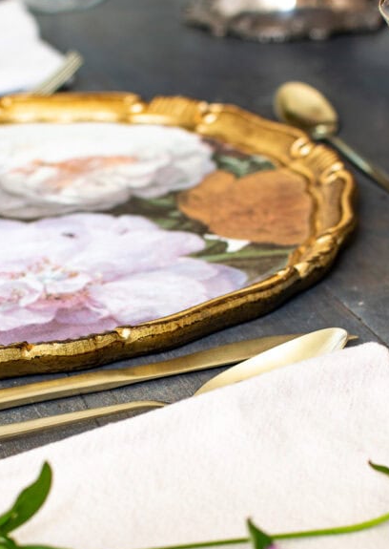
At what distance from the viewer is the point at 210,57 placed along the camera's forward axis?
1022 millimetres

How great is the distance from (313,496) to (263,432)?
4cm

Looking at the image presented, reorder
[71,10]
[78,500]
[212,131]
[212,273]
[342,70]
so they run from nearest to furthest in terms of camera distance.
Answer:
[78,500], [212,273], [212,131], [342,70], [71,10]

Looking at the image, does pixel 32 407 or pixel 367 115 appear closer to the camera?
pixel 32 407

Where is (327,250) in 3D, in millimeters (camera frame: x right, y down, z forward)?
(71, -13, 600)

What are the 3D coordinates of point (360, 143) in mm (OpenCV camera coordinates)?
(118, -92, 805)

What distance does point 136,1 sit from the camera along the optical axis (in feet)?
4.08

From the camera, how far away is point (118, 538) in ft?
1.23

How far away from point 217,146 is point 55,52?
0.30 meters

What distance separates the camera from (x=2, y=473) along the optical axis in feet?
1.33

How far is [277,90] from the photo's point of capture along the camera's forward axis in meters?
0.89

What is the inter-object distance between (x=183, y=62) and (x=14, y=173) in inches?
12.9

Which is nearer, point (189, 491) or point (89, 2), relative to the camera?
point (189, 491)

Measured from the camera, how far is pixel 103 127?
798mm

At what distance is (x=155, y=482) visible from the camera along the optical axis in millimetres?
401

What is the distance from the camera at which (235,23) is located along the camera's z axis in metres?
1.08

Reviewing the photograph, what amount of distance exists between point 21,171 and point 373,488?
0.41 metres

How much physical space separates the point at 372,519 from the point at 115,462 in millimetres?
96

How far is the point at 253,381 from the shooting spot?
443 millimetres

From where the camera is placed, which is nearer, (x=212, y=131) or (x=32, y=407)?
(x=32, y=407)

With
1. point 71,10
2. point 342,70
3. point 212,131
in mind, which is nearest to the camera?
point 212,131

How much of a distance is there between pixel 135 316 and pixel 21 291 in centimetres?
7

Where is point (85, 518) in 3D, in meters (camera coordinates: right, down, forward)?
(-0.04, 0.08, 0.38)
